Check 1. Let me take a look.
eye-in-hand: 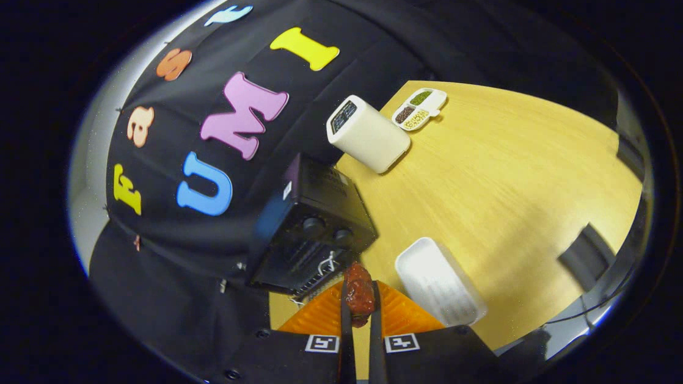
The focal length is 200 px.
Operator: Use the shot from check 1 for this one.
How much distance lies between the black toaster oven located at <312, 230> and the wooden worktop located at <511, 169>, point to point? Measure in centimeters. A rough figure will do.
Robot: 33 centimetres.
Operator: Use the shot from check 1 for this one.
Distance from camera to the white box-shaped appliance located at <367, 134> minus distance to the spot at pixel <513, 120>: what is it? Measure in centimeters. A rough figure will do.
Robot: 17 centimetres.
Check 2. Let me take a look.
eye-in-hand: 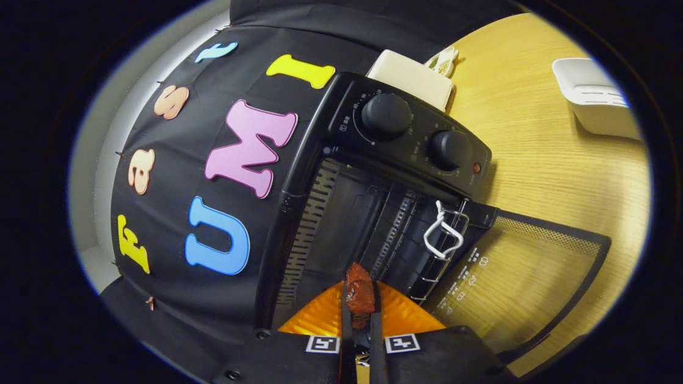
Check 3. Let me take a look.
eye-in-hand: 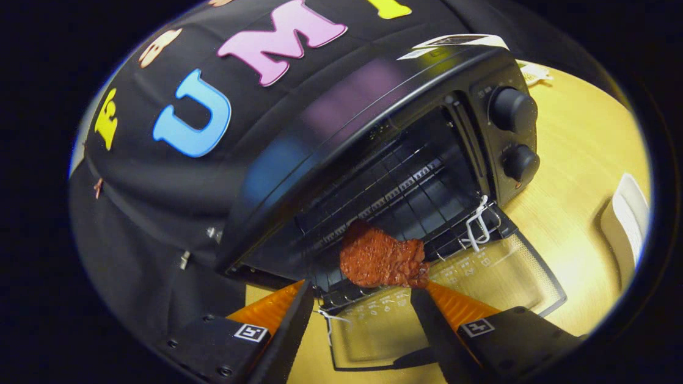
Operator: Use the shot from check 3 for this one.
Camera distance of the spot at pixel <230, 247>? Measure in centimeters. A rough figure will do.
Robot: 15 centimetres.
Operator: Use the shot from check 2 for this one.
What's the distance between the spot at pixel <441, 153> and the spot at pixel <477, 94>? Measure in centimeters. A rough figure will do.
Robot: 23 centimetres.
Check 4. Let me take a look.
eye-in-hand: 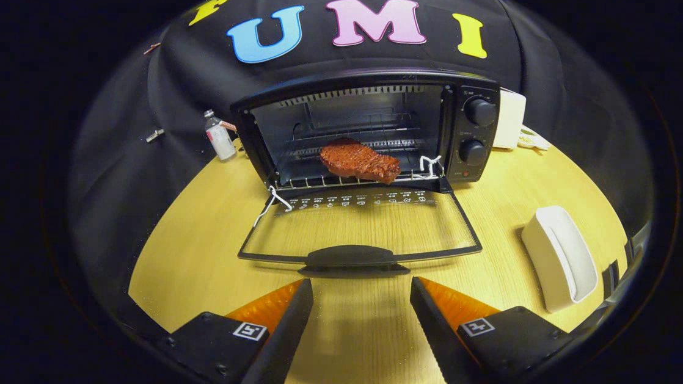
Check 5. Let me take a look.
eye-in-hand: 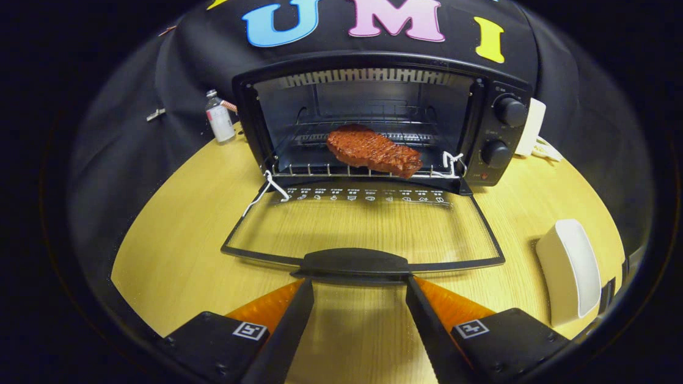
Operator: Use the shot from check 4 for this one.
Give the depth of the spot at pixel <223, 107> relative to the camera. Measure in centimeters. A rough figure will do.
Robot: 67 centimetres.
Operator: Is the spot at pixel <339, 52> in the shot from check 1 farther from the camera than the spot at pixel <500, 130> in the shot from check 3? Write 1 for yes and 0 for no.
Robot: 1
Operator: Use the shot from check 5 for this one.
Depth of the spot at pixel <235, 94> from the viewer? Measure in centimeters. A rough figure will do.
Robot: 17 centimetres.
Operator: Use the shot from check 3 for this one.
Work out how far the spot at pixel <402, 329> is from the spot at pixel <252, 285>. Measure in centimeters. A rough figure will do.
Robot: 19 centimetres.
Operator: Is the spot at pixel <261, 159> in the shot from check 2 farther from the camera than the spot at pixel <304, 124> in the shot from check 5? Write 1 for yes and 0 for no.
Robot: 1
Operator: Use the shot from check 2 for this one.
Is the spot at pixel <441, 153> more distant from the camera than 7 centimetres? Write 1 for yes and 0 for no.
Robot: 1
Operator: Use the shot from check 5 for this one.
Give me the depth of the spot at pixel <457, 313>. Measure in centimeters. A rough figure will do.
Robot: 7 centimetres.
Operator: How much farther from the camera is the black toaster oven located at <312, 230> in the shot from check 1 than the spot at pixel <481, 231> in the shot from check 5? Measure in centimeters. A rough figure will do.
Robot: 13 centimetres.
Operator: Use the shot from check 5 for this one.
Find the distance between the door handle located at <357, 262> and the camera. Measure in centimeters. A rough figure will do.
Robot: 15 centimetres.
